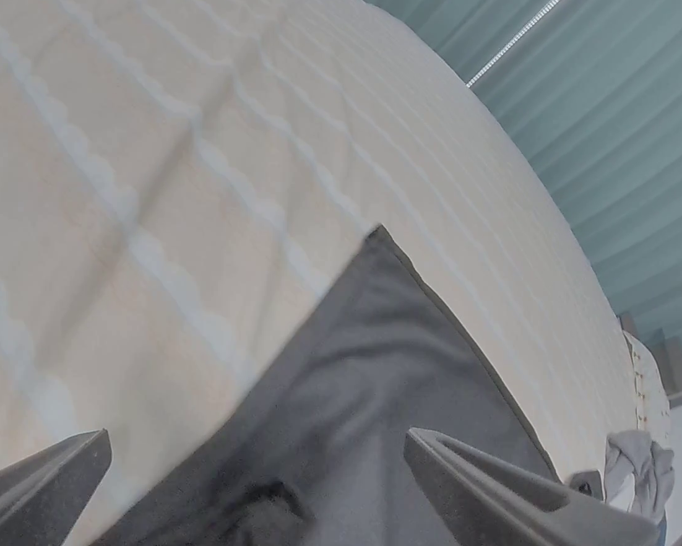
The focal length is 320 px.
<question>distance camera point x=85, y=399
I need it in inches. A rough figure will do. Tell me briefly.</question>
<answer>Close to 4 inches.</answer>
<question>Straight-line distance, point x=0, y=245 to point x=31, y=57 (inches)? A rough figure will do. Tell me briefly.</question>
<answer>Approximately 6 inches.</answer>
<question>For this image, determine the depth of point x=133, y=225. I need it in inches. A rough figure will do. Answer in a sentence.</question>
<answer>I'd estimate 5 inches.</answer>
